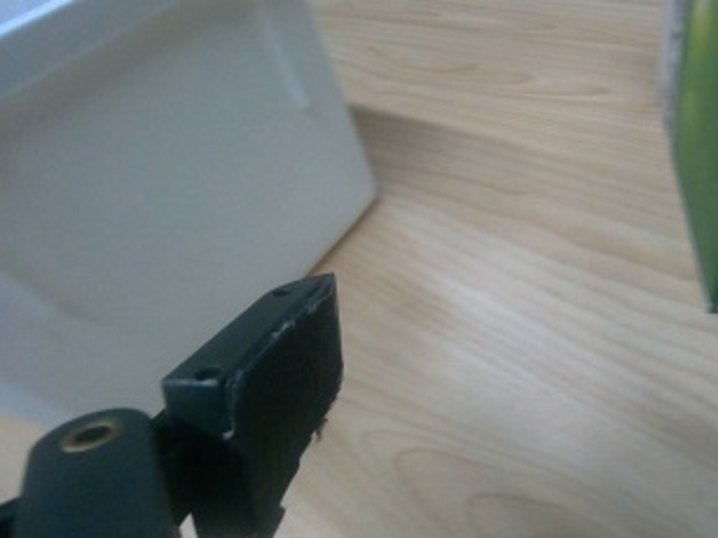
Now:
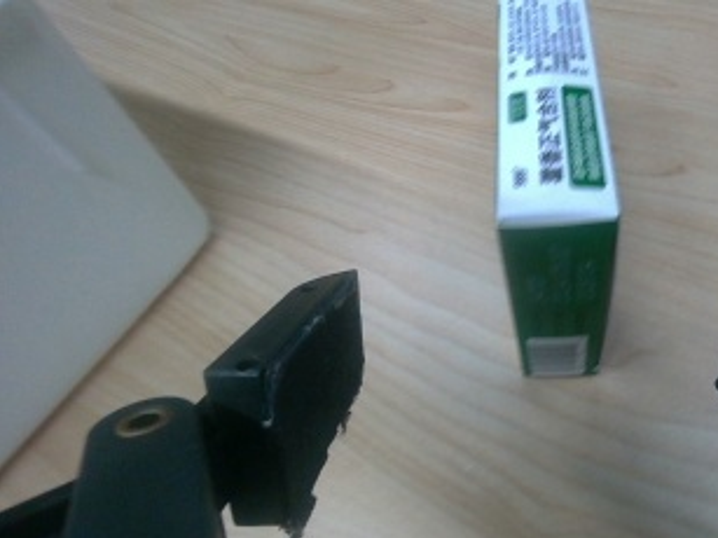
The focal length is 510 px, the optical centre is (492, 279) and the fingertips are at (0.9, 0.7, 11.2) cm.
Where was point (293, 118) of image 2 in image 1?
[439, 106]
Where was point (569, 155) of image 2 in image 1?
out of view
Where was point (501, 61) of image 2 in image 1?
out of view
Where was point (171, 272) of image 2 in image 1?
[345, 225]
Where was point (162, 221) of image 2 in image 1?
[346, 172]
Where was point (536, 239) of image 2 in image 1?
out of view
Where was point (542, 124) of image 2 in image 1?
out of view
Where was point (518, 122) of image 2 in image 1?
out of view
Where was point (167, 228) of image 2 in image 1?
[345, 184]
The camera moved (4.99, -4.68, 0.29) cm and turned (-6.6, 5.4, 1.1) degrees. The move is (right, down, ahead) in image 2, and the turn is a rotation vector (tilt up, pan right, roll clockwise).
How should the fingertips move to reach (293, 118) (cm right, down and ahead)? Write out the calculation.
Match in image 1: (439, 106)
Lens distortion: small
Corrected for the turn = (439, 106) rotated by (6.6, -5.4, -1.1) degrees = (382, 36)
Parallax in x = 382 - 293 = 89 px
Pixels from centre = 382 - 492 = -110 px
Depth = (focal length * move right - pixels from centre * move ahead) / parallax = (510 * 4.99 - (-110) * 0.29) / 89 = (2544.9 - (-31.9)) / 89 = 2576.8 / 89 = 29.0 cm
Right of the camera = (x - centre x) * depth / focal length = (293 - 492) * 29.0 / 510 = -11.3 cm
Down from the camera = (y - centre y) * depth / focal length = (118 - 279) * 29.0 / 510 = -9.2 cm
From the fingertips = (right, down, depth) - fingertips = (-11.3, -9.2, 29.0) - (0.9, 0.7, 11.2) = (-12.2, -9.9, 17.8) cm
Between the fingers? no
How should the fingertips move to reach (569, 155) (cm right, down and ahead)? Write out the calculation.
Match in image 1: out of view, so can't triangulate
Depth ≈ 12.1 cm
Right of the camera = (x - centre x) * depth / focal length = (569 - 492) * 12.1 / 510 = 1.8 cm
Down from the camera = (y - centre y) * depth / focal length = (155 - 279) * 12.1 / 510 = -2.9 cm
From the fingertips = (right, down, depth) - fingertips = (1.8, -2.9, 12.1) - (0.9, 0.7, 11.2) = (0.9, -3.6, 0.9) cm
Between the fingers? no
